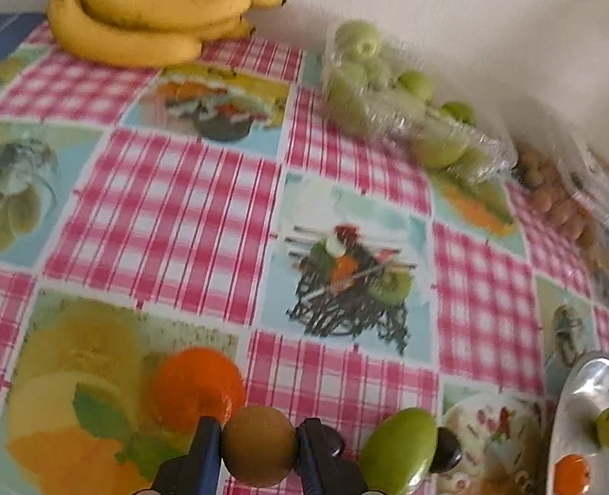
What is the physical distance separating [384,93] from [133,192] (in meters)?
0.239

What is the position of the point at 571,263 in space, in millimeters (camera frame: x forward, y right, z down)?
(367, 311, 0)

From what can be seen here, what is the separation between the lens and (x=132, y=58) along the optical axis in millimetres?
282

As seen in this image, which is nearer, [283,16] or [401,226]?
[401,226]

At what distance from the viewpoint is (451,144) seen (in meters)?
0.302

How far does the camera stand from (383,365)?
0.716 feet

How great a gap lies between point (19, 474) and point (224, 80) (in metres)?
0.330

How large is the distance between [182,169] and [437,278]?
0.636 ft

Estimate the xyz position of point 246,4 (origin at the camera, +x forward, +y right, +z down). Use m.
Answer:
(0.291, -0.042, -0.222)

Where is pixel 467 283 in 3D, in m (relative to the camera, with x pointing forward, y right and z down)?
(0.281, 0.128, 0.023)

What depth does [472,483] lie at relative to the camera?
198 millimetres

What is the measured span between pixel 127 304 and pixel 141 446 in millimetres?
75

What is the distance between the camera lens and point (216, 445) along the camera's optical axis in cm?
10.3

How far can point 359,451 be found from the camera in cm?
18.6

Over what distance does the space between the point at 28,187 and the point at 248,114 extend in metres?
0.174

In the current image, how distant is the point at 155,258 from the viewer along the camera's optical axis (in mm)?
206

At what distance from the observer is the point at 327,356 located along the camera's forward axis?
0.685 ft

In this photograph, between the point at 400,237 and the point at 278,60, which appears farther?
the point at 278,60

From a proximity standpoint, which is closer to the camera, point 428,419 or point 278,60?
point 428,419

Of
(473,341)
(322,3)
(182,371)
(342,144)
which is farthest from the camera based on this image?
(322,3)

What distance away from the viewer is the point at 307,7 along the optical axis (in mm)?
356

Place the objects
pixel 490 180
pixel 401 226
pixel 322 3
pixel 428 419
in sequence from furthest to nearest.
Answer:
pixel 490 180 → pixel 322 3 → pixel 401 226 → pixel 428 419

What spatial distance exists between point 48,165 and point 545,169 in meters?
0.519
